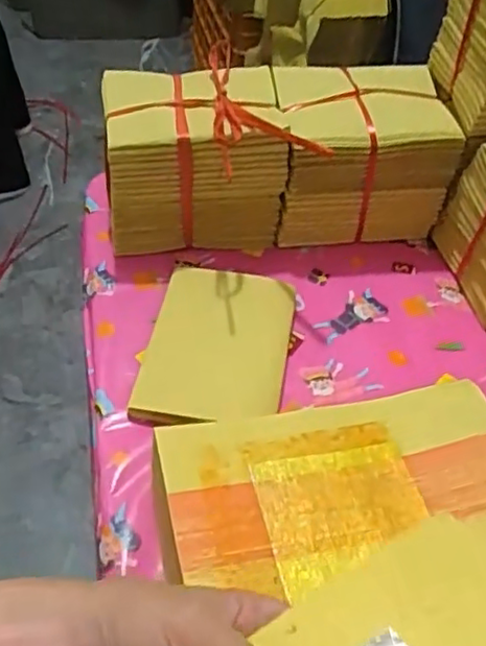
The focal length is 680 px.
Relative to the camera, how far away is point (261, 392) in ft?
1.86

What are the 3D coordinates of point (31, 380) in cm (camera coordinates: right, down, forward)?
(-45.0, 12.1, 144.5)

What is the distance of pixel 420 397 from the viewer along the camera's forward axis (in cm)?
50.1

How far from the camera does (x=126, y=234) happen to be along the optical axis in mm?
639

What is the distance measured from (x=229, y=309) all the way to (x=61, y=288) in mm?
1104

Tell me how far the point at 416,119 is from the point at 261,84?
14.8 centimetres

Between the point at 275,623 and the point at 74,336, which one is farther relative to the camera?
the point at 74,336

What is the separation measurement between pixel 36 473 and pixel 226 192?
2.980 feet

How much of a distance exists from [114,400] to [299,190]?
0.26m

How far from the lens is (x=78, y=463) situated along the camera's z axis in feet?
4.41

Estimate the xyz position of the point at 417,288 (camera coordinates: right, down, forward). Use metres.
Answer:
(0.168, -0.035, 0.667)

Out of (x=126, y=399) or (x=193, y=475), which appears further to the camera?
(x=126, y=399)

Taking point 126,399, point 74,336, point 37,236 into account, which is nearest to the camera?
point 126,399

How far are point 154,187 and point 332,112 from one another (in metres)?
0.18

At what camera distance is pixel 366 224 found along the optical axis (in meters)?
0.68

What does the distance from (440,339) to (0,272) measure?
1241 millimetres

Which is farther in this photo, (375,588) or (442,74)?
(442,74)

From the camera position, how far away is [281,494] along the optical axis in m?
0.45

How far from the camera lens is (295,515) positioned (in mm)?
439

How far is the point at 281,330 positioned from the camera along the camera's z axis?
1.985 ft

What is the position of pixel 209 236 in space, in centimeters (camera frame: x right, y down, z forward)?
(-3.3, -8.5, 66.0)

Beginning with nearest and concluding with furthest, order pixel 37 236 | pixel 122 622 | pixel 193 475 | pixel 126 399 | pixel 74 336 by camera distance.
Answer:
pixel 122 622
pixel 193 475
pixel 126 399
pixel 74 336
pixel 37 236

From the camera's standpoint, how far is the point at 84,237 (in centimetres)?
67.3
